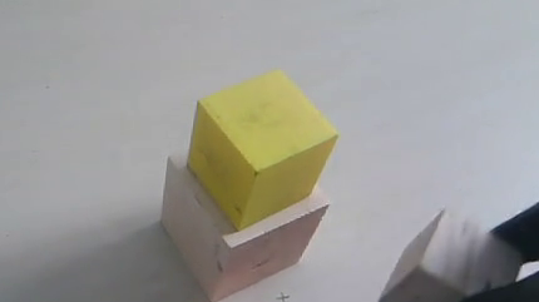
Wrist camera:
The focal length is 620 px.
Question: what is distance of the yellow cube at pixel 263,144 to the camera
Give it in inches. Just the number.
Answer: 13.4

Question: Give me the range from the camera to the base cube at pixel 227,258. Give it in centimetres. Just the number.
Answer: 38.9

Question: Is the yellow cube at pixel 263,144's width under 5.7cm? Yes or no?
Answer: no

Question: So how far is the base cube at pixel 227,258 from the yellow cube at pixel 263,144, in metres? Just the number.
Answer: 0.082

